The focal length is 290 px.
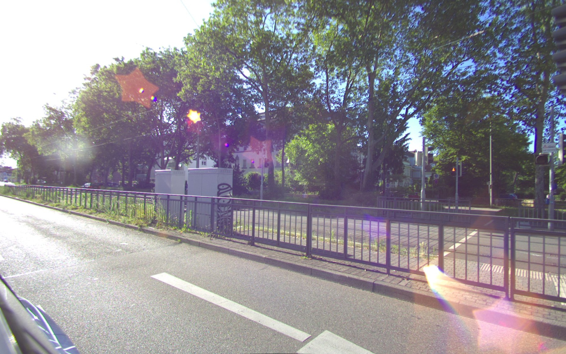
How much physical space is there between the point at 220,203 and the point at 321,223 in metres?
4.87

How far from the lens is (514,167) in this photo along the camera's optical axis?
42226 millimetres

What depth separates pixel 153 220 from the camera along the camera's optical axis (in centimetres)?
907

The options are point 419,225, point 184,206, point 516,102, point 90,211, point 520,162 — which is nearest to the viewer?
point 184,206

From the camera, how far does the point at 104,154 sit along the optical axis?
56.9 metres

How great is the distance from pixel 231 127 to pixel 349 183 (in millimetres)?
19445

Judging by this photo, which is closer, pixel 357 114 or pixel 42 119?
pixel 357 114

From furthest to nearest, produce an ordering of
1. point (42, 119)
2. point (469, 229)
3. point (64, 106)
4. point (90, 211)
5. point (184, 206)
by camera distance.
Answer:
point (64, 106)
point (42, 119)
point (90, 211)
point (469, 229)
point (184, 206)

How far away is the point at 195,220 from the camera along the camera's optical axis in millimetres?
8064

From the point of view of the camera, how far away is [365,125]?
86.7ft

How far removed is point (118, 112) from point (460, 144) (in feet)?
135

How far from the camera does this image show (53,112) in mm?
61669

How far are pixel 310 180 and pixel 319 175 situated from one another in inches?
140

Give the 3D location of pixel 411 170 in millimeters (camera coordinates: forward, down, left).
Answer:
(78480, -1385, -35533)

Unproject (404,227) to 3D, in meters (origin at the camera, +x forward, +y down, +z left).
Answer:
(10.42, 1.75, -4.46)

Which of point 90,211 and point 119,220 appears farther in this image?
point 90,211

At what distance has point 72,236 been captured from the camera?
7608 mm

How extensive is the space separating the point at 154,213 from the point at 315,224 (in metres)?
5.48

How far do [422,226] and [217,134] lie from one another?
3314 centimetres

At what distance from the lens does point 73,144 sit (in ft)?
221

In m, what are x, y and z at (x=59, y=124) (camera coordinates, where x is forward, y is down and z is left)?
(61.56, -10.46, 45.87)

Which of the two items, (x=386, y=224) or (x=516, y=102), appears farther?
(x=516, y=102)

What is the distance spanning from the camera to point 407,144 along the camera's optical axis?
175ft
